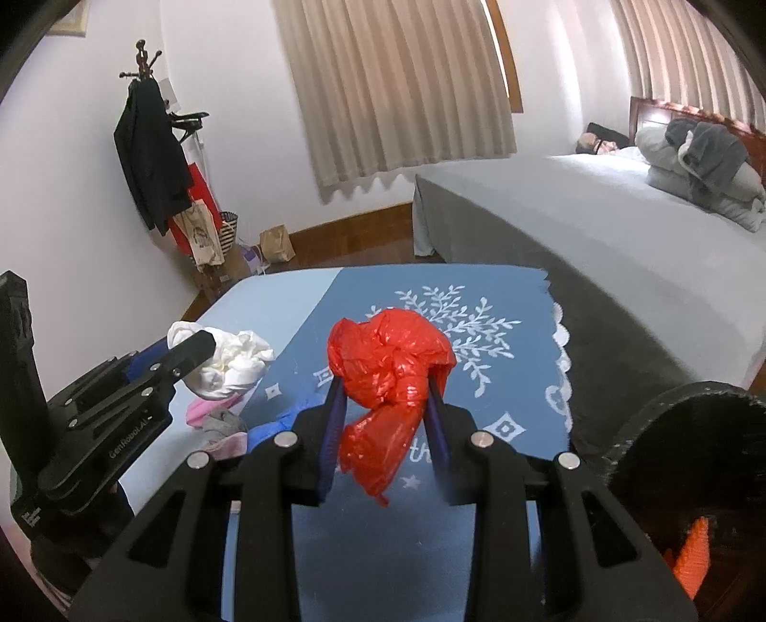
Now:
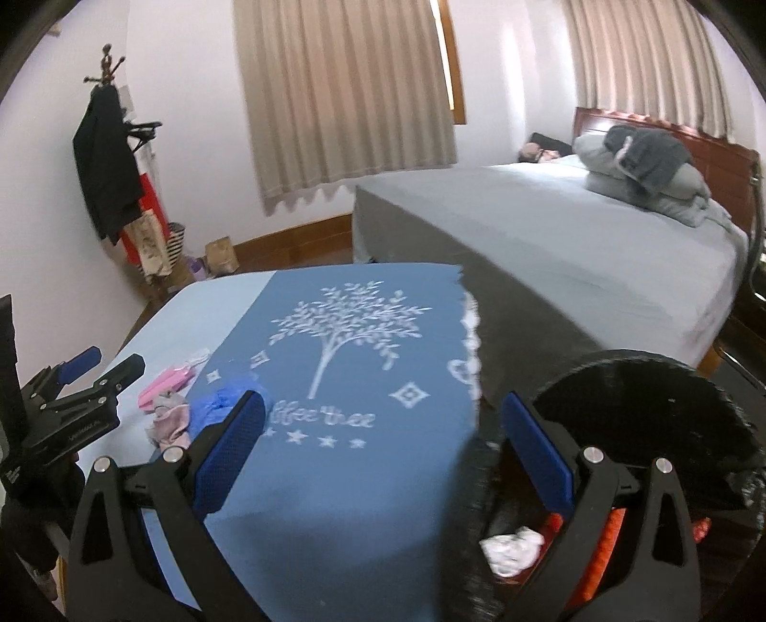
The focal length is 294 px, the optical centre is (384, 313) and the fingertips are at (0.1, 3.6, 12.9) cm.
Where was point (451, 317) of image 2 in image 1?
[543, 334]
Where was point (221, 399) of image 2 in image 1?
[283, 425]
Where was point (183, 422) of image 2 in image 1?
[239, 451]
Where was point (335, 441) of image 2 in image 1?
[420, 483]
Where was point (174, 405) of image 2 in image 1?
[229, 430]
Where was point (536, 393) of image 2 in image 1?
[638, 432]
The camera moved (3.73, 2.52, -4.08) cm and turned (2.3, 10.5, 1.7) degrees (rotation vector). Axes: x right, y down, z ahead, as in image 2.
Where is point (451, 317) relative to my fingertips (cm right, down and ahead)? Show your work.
In image 1: (543, 334)
Lens distortion: too large to triangulate
Depth: about 35.2 cm
Right of the camera = (x - centre x) * depth / focal length = (451 - 384) * 35.2 / 294 = 8.0 cm
Down from the camera = (y - centre y) * depth / focal length = (317 - 313) * 35.2 / 294 = 0.5 cm
Offset = (right, down, depth) - fingertips = (8.0, 0.5, 35.2) - (0.1, 3.6, 12.9) = (7.9, -3.1, 22.3) cm
Is that point where the fingertips would close? no
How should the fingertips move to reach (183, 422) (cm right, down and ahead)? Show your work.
In image 1: (239, 451)
Lens distortion: noticeable, but triangulation still works here
Corrected for the turn = (239, 451) rotated by (-2.3, -10.5, -1.7) degrees = (165, 489)
Disparity in y = 489 - 422 = 67 px
Pixels from centre = 489 - 313 = 176 px
Depth = (focal length * move down - pixels from centre * move ahead) / disparity = (294 * 2.52 - 176 * (-4.08)) / 67 = (740.88 - (-718.08)) / 67 = 1458.96 / 67 = 21.8 cm
Right of the camera: about -19.3 cm
Down from the camera: about 10.4 cm
Offset = (right, down, depth) - fingertips = (-19.3, 10.4, 21.8) - (0.1, 3.6, 12.9) = (-19.4, 6.8, 8.9) cm
Is that point where the fingertips would close? no
